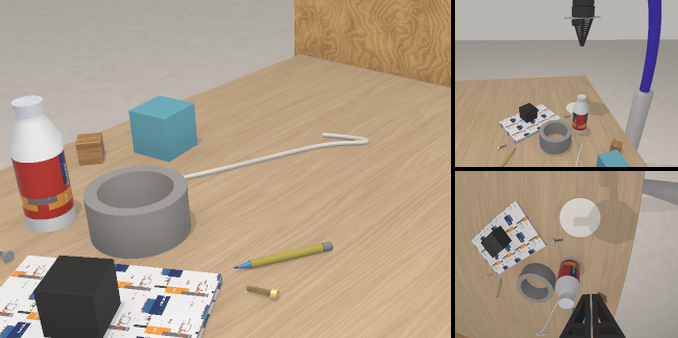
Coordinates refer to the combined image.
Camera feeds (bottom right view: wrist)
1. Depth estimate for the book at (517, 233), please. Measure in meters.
0.348 m
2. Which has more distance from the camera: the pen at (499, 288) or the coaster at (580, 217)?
the pen
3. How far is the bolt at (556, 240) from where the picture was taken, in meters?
0.350 m
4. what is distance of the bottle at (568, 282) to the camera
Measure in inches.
11.5 in
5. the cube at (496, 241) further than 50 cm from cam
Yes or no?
no
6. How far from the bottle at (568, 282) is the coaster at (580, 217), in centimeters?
14.2 cm
